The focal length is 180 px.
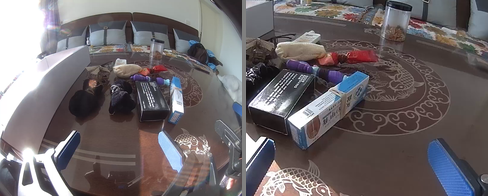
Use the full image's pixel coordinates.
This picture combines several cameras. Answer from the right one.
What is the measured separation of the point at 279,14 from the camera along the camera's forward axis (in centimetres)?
66.0

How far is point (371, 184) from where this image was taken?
0.188 metres

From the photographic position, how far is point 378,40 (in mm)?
535

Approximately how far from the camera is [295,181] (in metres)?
0.172

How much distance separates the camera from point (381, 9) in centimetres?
124.8

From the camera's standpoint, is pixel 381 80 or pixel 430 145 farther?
pixel 381 80

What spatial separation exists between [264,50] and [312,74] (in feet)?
0.401

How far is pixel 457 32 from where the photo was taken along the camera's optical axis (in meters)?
1.164

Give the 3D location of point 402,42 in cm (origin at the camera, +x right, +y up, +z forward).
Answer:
(11.4, 17.5, 55.4)

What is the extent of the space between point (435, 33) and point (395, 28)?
0.574 meters

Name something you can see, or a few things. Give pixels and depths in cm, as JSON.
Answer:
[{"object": "fish inlay", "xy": [321, 193], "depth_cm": 16.9}, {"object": "black box", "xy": [283, 100], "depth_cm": 21.7}, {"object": "blue-and-white carton", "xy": [329, 109], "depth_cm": 21.7}]

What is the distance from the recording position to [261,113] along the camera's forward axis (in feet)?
0.654

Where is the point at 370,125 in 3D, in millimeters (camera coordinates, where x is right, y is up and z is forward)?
(4, -40, 259)

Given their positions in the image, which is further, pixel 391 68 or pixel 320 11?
pixel 320 11

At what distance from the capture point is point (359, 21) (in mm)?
914

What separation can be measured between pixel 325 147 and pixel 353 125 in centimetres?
5.4

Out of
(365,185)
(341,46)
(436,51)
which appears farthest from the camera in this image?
(436,51)

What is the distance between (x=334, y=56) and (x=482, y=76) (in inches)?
16.94
